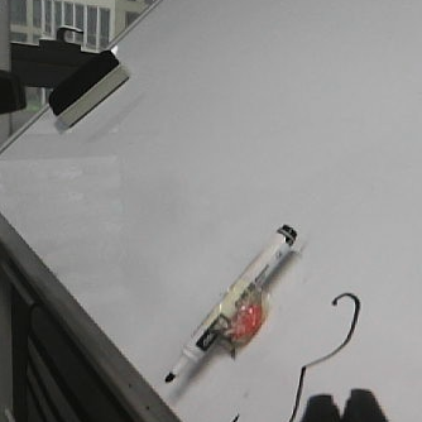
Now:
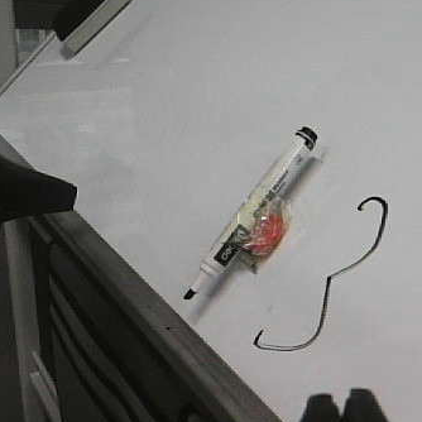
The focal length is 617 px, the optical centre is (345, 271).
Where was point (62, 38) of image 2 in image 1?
[57, 113]
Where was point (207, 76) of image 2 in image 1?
[196, 162]
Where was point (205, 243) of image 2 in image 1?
[187, 328]
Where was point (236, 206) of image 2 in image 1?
[219, 295]
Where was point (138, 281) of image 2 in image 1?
[121, 358]
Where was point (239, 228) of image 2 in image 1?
[221, 316]
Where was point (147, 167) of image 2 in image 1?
[134, 246]
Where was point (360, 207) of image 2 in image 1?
[335, 302]
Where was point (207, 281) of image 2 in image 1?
[188, 365]
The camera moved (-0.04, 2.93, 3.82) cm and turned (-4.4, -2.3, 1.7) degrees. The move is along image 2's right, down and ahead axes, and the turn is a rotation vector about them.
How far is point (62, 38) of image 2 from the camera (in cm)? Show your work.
Match in image 1: (57, 113)
Lens distortion: small
Without the rotation = (57, 113) rotated by (4.4, 2.3, -1.7) degrees = (75, 73)
Disparity in y = 73 - 38 = 35 px
Pixels from centre = 73 - 271 = -198 px
Depth = (focal length * move down - pixels from centre * move ahead) / disparity = (617 * 2.93 - (-198) * 3.82) / 35 = (1807.81 - (-756.36)) / 35 = 2564.17 / 35 = 73.3 cm
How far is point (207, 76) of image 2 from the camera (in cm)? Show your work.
Match in image 1: (196, 162)
Lens distortion: small
Without the rotation = (196, 162) rotated by (4.4, 2.3, -1.7) degrees = (216, 118)
Disparity in y = 118 - 76 = 42 px
Pixels from centre = 118 - 271 = -153 px
Depth = (focal length * move down - pixels from centre * move ahead) / disparity = (617 * 2.93 - (-153) * 3.82) / 42 = (1807.81 - (-584.46)) / 42 = 2392.27 / 42 = 57.0 cm
